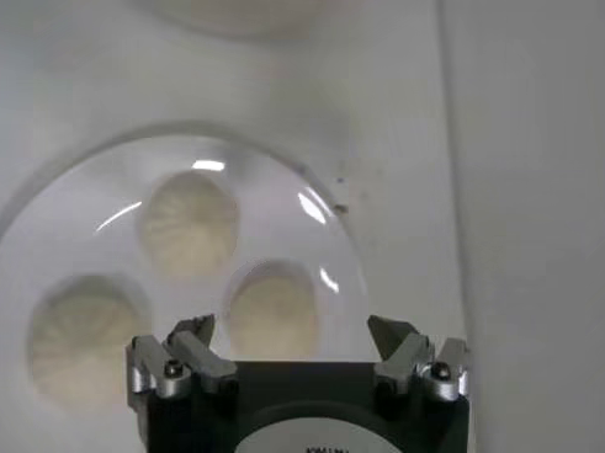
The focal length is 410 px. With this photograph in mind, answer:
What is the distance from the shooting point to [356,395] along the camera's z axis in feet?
0.498

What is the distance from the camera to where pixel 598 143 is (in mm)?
379

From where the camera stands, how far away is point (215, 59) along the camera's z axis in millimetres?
380

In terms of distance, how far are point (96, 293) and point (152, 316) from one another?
4.7cm

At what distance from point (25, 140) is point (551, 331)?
1.657 ft

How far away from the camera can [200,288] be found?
342 mm

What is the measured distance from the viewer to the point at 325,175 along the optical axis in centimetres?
41.3

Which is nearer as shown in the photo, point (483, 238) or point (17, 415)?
point (17, 415)

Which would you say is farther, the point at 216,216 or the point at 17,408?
the point at 216,216

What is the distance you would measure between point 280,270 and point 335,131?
157 millimetres

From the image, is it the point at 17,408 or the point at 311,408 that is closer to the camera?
the point at 311,408

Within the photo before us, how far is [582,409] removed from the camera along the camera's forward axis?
15.52 inches

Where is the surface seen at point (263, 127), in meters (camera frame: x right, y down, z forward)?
(-0.039, -0.095, 0.392)

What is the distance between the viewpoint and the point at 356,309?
39.3 centimetres

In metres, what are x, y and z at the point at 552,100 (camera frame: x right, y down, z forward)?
(0.245, -0.124, 0.418)

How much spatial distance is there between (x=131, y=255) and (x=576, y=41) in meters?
0.443

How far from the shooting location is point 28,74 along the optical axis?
312 millimetres

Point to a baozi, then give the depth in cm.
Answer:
[272, 308], 36.6 cm
